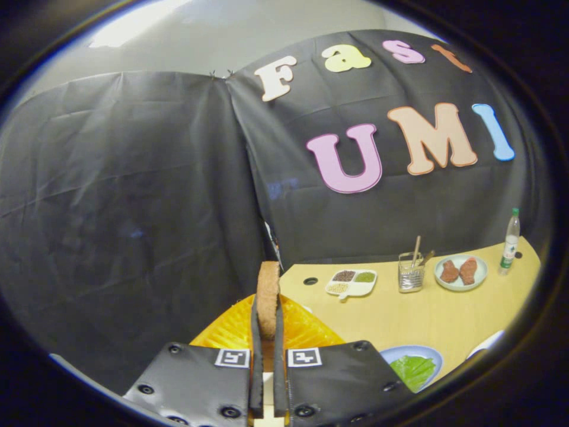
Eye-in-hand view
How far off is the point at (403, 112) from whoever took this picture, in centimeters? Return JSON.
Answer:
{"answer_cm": 60.5}
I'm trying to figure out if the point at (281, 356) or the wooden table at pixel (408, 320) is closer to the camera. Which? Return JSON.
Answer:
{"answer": "point at (281, 356)"}
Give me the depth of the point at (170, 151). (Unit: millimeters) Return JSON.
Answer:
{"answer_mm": 670}
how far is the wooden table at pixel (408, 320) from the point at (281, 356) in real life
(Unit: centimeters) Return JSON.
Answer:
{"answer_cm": 48.8}
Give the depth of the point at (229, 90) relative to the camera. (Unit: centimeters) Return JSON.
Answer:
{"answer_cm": 107.7}
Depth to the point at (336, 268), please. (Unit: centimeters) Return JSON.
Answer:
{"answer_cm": 74.1}
